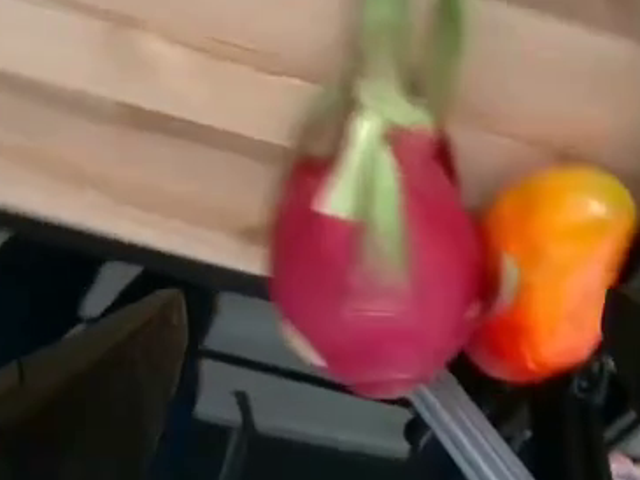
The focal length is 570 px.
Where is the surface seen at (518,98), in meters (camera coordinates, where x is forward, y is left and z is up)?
(0.222, -0.080, 0.057)

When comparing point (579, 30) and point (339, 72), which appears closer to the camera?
point (579, 30)

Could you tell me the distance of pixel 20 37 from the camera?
239 millimetres

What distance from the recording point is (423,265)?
0.674 ft

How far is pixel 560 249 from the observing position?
8.82 inches

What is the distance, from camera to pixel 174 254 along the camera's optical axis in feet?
1.076

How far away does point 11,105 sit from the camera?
267mm

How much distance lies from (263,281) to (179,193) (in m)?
0.072

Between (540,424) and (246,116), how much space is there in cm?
21.7

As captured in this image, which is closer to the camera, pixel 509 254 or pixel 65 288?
pixel 509 254

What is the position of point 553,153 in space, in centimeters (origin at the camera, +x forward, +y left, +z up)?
(23.8, -10.1, 3.8)

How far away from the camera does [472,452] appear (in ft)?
0.945

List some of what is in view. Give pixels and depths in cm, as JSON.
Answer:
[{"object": "orange mango", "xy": [547, 263], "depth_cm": 22.7}, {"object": "pink dragon fruit", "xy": [374, 254], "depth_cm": 20.3}]

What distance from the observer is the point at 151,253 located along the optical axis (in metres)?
0.329

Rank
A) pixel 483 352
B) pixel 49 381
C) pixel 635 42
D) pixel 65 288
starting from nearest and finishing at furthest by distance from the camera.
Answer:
pixel 49 381
pixel 635 42
pixel 483 352
pixel 65 288

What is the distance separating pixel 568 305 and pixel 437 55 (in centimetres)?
11.7

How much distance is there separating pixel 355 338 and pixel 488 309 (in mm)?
62

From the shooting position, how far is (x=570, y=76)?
21.1cm
